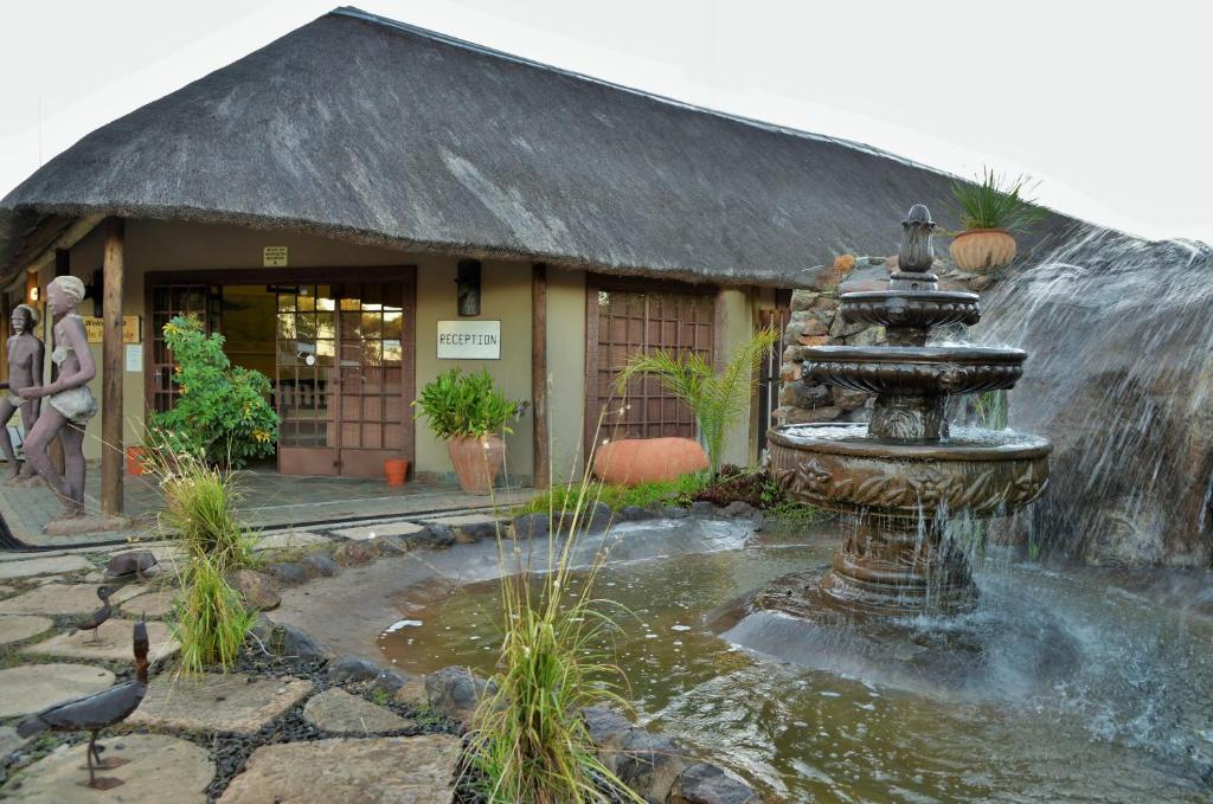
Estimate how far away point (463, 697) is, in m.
2.576
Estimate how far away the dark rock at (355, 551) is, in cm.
464.5
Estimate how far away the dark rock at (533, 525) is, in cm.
539.5
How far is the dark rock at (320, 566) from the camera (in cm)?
439.5
